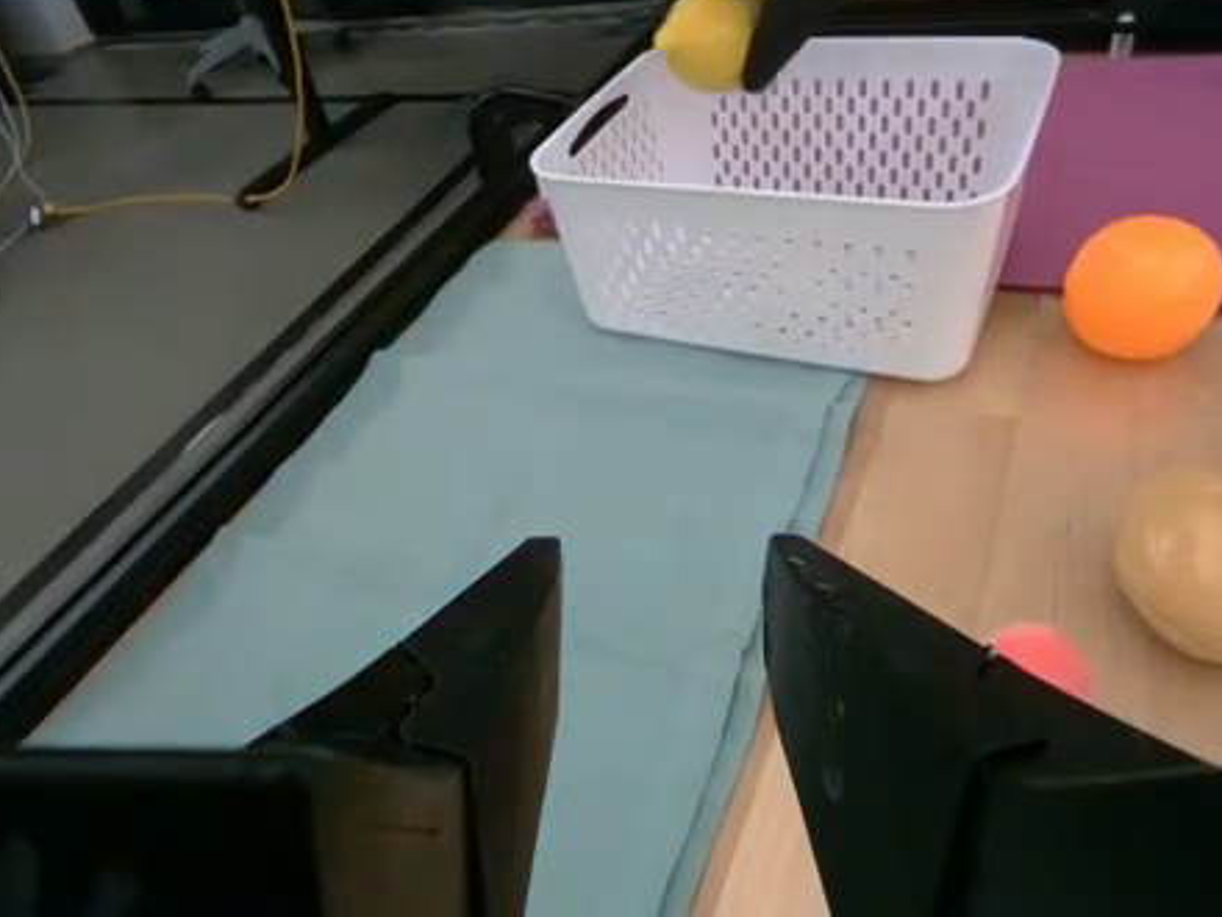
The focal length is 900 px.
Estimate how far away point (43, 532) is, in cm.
170.6
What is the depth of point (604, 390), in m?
0.388
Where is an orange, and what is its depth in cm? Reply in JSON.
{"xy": [1148, 268], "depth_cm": 32.2}
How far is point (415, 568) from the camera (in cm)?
33.0
